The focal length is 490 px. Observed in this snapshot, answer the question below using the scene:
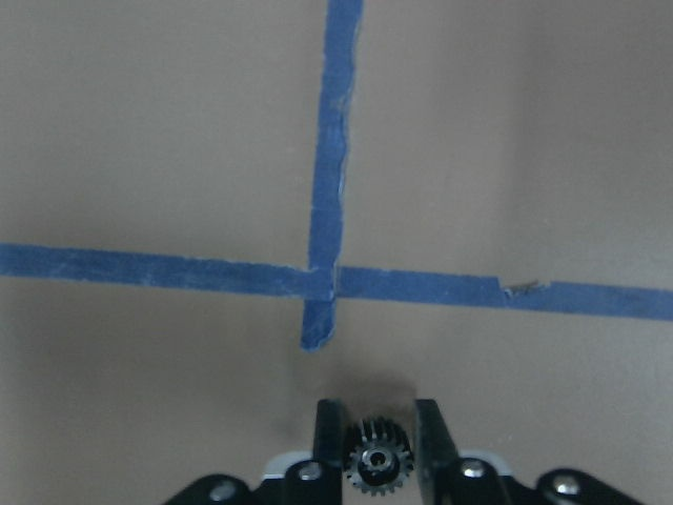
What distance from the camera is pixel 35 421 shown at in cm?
15.5

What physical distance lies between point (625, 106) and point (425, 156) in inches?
2.37

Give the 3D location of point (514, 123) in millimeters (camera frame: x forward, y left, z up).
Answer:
(143, -51, 38)

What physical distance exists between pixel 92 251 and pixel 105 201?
0.016 metres

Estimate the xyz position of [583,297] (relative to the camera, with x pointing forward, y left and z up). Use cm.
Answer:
(15.3, -7.6, -1.3)

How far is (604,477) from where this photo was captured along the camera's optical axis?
0.165m

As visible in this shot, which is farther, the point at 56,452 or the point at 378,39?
the point at 56,452

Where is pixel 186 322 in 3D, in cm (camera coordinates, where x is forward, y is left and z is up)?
(15.0, 4.7, -2.1)

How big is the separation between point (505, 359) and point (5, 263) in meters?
0.156

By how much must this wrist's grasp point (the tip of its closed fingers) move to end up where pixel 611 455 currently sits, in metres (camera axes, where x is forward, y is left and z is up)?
(0.003, -0.079, -0.010)

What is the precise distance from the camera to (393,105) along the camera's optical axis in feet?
0.461

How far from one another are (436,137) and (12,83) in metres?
0.121

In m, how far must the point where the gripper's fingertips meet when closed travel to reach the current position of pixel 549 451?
0.058

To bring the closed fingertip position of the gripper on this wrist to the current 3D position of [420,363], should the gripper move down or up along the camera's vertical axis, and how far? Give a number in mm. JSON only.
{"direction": "up", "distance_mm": 23}

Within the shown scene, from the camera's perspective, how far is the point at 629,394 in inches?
6.28

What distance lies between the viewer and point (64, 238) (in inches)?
5.70

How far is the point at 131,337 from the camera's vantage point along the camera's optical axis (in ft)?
0.495

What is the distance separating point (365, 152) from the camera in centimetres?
14.3

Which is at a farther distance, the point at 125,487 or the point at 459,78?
the point at 125,487

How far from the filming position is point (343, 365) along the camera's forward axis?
155 millimetres

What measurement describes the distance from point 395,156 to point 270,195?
3.9 centimetres

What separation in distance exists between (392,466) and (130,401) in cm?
8.4

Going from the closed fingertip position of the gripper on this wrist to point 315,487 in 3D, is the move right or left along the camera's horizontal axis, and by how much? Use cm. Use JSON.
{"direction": "left", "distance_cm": 1.8}

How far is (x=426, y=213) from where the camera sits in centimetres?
14.7

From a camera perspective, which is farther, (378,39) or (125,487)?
(125,487)
